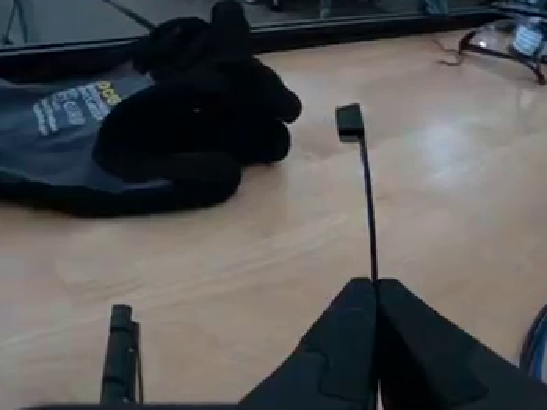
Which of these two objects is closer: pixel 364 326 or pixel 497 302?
pixel 364 326

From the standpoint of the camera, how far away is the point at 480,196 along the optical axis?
0.28 m

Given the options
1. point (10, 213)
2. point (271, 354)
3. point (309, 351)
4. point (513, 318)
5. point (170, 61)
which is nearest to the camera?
point (309, 351)

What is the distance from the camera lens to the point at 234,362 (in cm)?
17.5

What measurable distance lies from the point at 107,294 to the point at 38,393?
4.4 cm

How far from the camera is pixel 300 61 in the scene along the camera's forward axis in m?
0.44

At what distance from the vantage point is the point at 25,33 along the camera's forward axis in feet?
8.04

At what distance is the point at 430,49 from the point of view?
514 millimetres

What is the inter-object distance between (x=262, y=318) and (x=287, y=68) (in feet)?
0.92

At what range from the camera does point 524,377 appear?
6.1 centimetres

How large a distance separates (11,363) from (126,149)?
0.11m

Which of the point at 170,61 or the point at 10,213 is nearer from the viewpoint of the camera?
the point at 10,213

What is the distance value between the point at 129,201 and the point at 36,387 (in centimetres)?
9.4

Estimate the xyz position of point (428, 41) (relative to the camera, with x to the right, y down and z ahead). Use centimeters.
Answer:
(17.0, -17.9, 54.1)

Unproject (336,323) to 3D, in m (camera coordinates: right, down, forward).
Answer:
(0.010, 0.019, 0.082)

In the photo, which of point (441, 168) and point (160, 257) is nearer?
point (160, 257)

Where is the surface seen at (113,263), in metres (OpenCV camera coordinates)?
(-0.063, 0.024, 0.211)

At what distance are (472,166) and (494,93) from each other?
15.3cm

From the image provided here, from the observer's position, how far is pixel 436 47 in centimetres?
52.1

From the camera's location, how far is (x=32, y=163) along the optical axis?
23.9 centimetres

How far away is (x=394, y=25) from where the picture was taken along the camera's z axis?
53.4 cm

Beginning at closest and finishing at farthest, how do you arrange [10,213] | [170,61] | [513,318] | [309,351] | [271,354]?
1. [309,351]
2. [271,354]
3. [513,318]
4. [10,213]
5. [170,61]

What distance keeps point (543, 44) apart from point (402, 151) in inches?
11.03
